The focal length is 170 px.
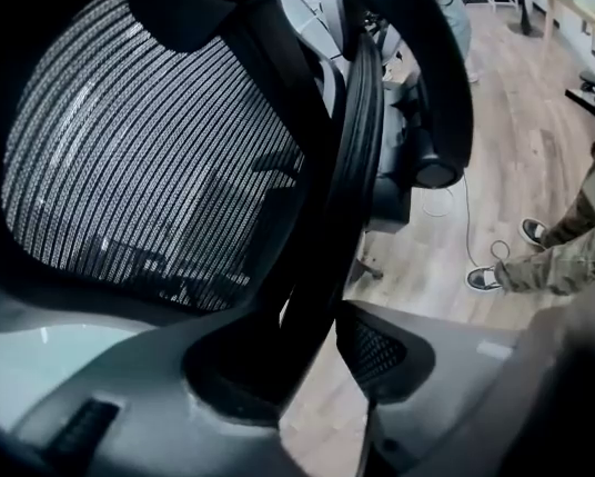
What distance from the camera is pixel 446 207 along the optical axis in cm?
69.7

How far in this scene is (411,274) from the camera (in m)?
0.77

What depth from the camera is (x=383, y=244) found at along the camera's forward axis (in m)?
0.91

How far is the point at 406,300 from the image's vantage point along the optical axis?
2.467 ft

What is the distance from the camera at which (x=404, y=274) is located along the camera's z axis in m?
0.79

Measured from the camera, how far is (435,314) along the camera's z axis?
2.100 feet

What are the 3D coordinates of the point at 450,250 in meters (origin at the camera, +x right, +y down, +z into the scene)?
(0.758, 0.080, 0.656)

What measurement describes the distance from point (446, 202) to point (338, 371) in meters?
1.17

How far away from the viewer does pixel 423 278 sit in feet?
2.37

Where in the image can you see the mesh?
[141, 150]

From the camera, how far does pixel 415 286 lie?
73.9 cm

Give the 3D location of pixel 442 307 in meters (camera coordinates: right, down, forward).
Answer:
(0.689, 0.353, 0.628)
